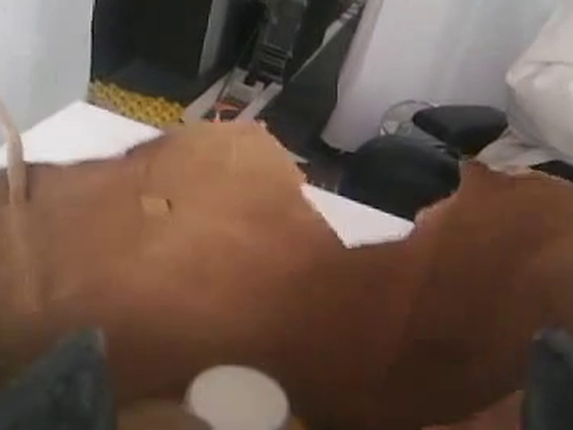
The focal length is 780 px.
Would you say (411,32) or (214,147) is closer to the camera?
(214,147)

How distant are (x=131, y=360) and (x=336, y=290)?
0.264 feet

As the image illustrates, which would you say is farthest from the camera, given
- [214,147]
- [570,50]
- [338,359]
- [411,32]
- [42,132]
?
[411,32]

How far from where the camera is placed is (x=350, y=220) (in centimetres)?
72.8

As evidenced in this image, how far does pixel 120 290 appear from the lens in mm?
280

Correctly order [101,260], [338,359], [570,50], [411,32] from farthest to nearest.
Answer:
[411,32] > [570,50] > [338,359] > [101,260]

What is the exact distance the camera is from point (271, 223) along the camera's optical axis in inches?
10.72

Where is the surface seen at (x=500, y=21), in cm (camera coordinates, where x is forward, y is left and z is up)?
(191.7, -53.2, 48.1)

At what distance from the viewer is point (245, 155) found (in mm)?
253

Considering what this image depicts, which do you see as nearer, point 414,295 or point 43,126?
point 414,295

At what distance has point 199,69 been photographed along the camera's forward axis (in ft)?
6.76

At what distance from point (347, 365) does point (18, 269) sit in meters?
0.13

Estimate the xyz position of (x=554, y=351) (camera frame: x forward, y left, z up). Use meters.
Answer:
(0.107, -0.036, -0.018)

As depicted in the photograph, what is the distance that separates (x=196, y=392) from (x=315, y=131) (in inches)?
75.52

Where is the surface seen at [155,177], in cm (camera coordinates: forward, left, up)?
(25.7, 4.3, 1.2)

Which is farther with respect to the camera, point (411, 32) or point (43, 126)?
point (411, 32)

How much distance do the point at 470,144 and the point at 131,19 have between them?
1069 millimetres

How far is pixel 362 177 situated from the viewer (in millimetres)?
930

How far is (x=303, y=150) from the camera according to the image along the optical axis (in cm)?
208.2

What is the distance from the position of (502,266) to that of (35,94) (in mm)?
673

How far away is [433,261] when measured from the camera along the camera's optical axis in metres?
0.28

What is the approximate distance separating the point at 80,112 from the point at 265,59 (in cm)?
169.4

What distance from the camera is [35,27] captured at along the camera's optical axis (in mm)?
788
